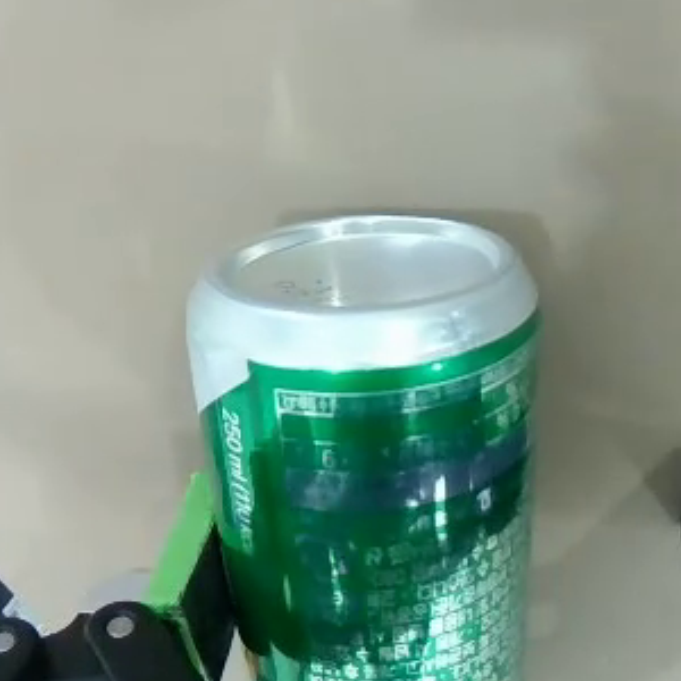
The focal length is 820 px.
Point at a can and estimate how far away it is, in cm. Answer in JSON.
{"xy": [362, 348], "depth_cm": 9.6}
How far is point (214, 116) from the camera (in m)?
0.140
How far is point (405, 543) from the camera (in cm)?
10.1
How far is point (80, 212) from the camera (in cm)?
15.2
